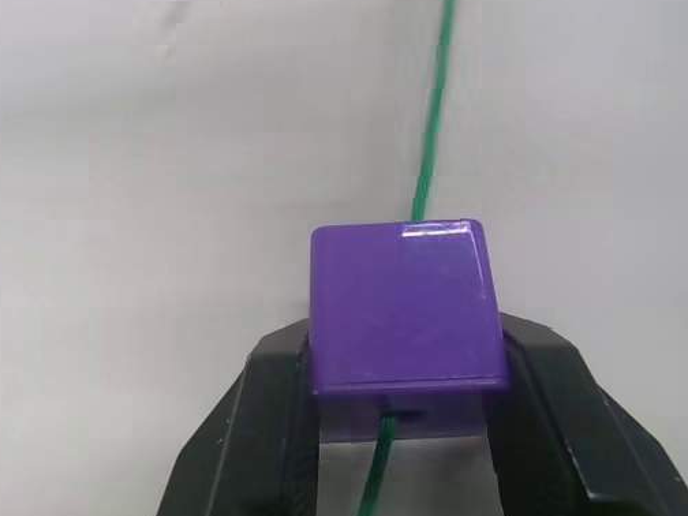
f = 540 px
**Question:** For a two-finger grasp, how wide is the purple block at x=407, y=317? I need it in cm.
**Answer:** 2.8 centimeters

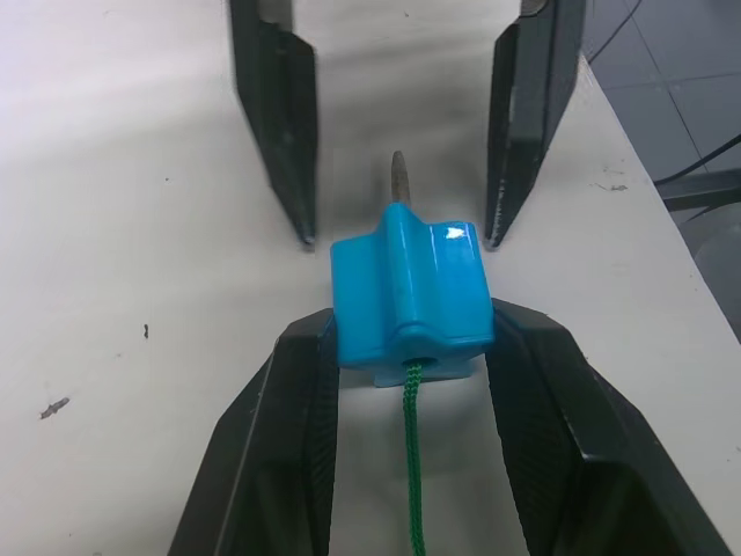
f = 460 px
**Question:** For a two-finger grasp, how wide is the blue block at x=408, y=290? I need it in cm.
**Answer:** 3.0 centimeters

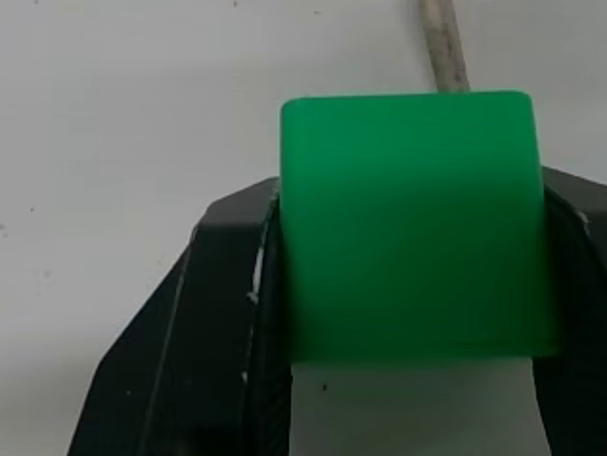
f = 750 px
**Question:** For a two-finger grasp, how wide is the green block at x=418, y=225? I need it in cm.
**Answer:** 2.7 centimeters

